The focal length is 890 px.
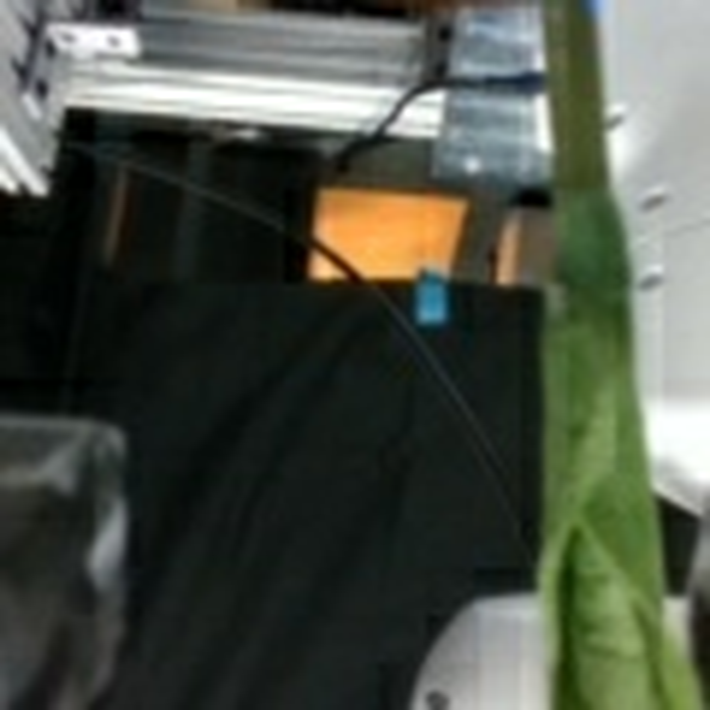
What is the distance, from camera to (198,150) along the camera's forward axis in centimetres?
203.1

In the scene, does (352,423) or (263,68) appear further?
(352,423)

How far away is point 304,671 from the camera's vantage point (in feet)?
3.588

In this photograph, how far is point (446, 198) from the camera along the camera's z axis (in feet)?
7.527

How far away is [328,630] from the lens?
3.610ft

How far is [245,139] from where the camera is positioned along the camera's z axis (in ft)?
6.837

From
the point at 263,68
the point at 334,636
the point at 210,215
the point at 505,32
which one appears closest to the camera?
the point at 505,32

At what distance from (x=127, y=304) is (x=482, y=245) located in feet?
4.518

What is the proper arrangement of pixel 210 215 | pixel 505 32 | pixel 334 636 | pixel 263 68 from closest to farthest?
pixel 505 32 < pixel 263 68 < pixel 334 636 < pixel 210 215

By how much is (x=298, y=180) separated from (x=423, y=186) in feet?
1.025

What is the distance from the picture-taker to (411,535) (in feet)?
3.667

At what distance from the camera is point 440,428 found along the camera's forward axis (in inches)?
44.47

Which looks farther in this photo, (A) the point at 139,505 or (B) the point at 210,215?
(B) the point at 210,215

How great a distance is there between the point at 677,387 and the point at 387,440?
0.793 meters

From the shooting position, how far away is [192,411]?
1122 millimetres

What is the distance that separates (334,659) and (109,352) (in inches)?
18.62

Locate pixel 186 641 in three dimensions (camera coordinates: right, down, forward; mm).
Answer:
(-239, 314, 1093)

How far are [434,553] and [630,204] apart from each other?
0.794m

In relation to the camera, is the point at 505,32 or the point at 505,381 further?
the point at 505,381

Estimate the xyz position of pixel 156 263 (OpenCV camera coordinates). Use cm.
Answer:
(-51.4, -27.1, 203.6)

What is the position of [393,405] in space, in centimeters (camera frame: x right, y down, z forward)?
(1.2, 2.8, 112.9)

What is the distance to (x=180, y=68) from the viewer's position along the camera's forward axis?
0.580 meters

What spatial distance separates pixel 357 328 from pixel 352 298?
40 millimetres
